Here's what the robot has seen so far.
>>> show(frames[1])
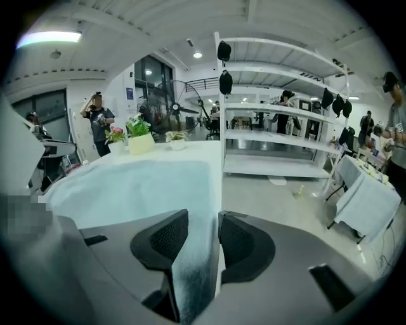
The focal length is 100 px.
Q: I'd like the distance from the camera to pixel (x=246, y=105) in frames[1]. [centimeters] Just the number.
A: 90
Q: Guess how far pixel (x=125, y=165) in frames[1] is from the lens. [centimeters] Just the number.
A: 24
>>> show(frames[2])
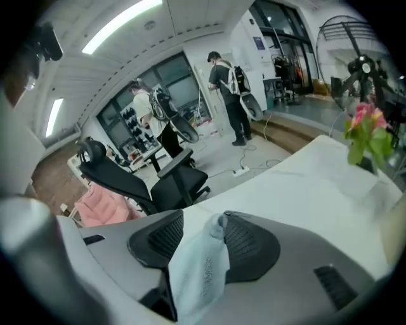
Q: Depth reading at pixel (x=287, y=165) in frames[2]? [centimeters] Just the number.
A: 18
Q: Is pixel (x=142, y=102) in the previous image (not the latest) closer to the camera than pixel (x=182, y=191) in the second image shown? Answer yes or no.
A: no
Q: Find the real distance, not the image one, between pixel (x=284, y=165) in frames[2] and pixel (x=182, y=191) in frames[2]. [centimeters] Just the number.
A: 54
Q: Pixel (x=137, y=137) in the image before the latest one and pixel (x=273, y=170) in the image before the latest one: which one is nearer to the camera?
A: pixel (x=137, y=137) in the image before the latest one
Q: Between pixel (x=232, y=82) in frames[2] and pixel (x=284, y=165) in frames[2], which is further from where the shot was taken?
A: pixel (x=232, y=82) in frames[2]
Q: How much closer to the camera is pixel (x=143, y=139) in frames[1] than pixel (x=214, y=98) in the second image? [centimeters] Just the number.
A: 151
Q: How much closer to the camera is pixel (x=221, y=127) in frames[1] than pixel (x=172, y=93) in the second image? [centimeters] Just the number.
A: 121
